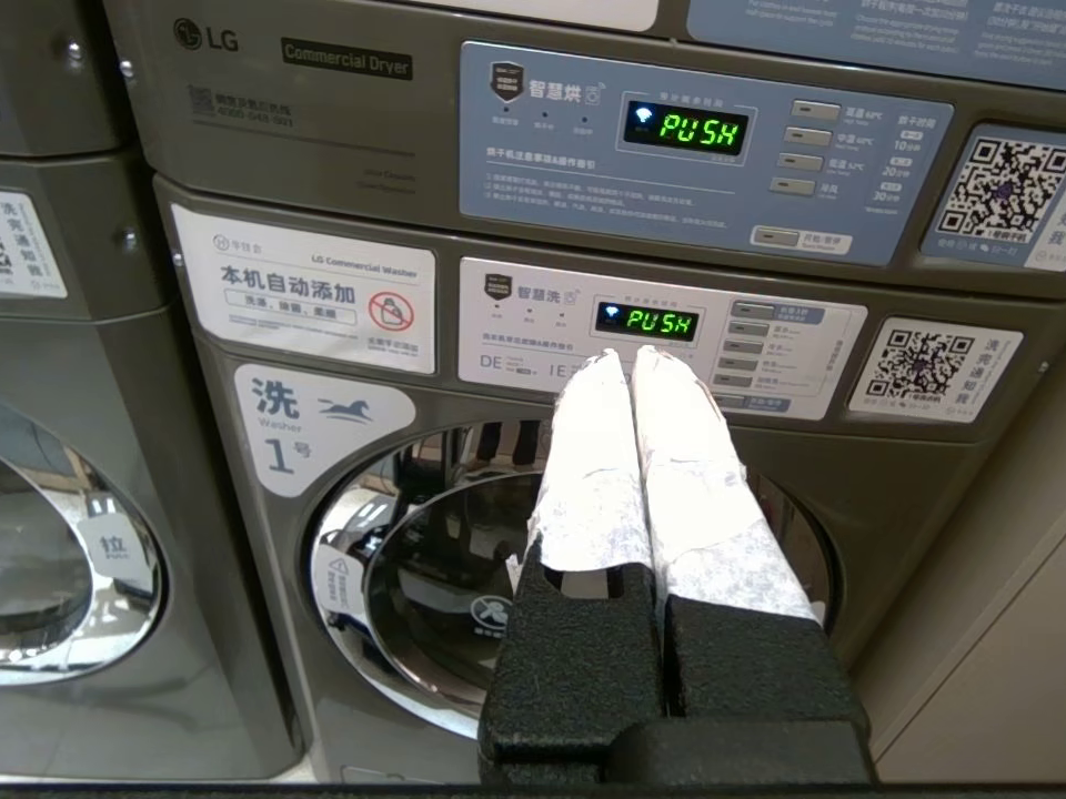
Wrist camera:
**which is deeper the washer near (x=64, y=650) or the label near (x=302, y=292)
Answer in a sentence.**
Between the washer near (x=64, y=650) and the label near (x=302, y=292), the more distant from the lens is the washer.

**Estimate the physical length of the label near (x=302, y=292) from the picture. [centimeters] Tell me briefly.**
The estimated length of the label near (x=302, y=292) is 18.5cm.

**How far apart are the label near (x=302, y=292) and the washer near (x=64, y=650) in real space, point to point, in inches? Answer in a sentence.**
The actual distance between the label near (x=302, y=292) and the washer near (x=64, y=650) is close to 25.4in.

